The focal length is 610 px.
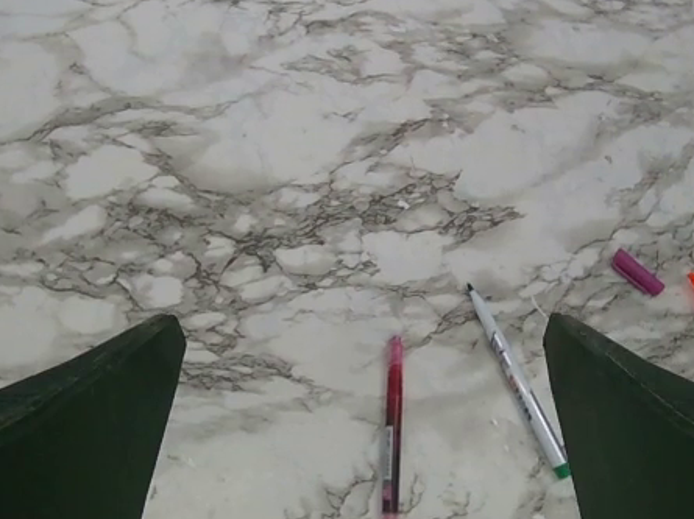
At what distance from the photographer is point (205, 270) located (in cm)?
39.6

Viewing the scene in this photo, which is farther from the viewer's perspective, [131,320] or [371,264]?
[371,264]

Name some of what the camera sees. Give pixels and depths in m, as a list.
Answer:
- silver-grey pen (516,379): 0.378 m
- red-pink pen (392,432): 0.355 m
- magenta cap (637,271): 0.427 m

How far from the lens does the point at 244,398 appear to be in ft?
1.186

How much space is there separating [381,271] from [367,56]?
19.8cm

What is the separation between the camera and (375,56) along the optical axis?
0.504 meters

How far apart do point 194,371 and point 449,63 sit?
0.327 meters

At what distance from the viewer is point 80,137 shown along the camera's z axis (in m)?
0.430

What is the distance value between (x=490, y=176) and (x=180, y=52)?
25.8 centimetres

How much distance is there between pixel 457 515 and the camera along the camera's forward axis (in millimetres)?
346

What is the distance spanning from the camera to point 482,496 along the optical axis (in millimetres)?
352

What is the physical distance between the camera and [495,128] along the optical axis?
48.4cm

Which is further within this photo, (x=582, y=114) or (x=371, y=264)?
(x=582, y=114)

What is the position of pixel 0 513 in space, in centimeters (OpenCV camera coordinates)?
(-4.6, 3.4, 8.4)

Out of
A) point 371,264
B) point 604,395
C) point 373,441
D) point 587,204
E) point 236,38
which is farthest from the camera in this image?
point 236,38

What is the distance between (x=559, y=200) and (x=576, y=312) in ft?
0.307

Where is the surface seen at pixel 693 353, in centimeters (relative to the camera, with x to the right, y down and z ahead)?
(24.4, 6.6, 41.3)

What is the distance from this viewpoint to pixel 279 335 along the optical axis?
0.382m
